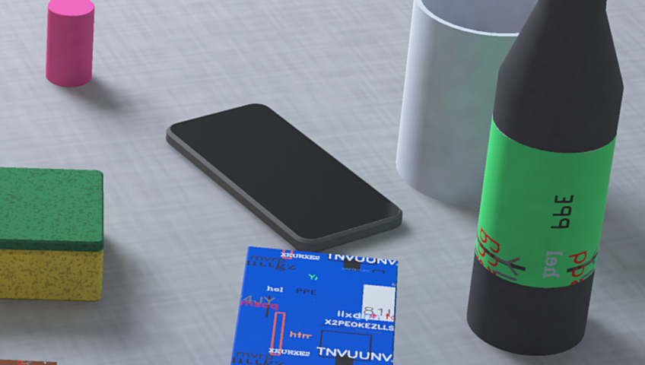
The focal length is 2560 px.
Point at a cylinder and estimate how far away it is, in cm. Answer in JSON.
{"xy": [69, 42], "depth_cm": 144.5}
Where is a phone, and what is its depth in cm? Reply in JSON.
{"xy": [284, 177], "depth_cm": 137.5}
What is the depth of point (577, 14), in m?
1.18
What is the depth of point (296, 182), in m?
1.37
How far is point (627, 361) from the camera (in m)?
1.26
